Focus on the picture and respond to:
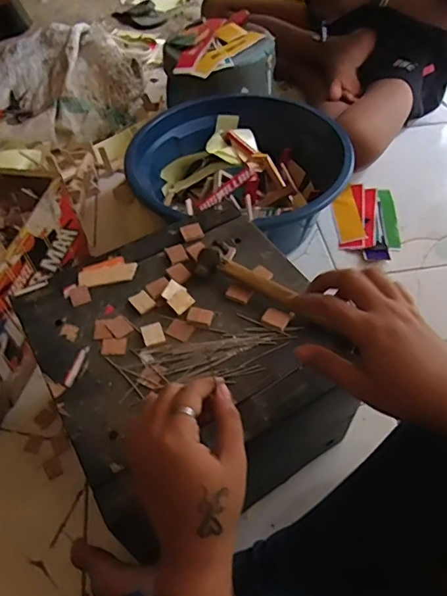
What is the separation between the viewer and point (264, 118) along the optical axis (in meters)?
0.874

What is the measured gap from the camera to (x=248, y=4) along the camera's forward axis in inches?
48.33

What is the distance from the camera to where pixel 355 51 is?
1.021 metres

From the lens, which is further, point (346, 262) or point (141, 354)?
point (346, 262)

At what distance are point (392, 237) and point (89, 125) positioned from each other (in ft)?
2.188

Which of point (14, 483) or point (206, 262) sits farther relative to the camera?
point (14, 483)

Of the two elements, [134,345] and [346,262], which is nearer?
[134,345]

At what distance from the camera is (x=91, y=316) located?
484 mm

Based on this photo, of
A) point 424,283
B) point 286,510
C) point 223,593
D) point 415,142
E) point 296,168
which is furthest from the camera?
point 415,142

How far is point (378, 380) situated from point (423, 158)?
2.695 feet

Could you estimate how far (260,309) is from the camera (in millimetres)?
475

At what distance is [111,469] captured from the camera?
38.1 centimetres

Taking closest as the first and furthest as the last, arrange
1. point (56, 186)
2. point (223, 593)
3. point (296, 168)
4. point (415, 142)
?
point (223, 593) < point (56, 186) < point (296, 168) < point (415, 142)

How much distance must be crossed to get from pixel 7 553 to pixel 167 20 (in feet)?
6.249

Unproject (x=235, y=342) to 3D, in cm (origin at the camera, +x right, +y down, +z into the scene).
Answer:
(1.1, 4.3, 45.5)

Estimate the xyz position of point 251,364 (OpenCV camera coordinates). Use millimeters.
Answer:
(26, 62, 441)

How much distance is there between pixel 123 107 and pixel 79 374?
0.795 m

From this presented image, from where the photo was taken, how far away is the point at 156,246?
1.775 ft

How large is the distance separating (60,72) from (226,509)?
1080 mm

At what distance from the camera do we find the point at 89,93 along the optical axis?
3.367ft

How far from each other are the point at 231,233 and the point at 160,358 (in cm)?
18.4

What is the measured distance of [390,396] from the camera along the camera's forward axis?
0.331 m

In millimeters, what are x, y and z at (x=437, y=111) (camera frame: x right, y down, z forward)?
(511, -445, 1124)
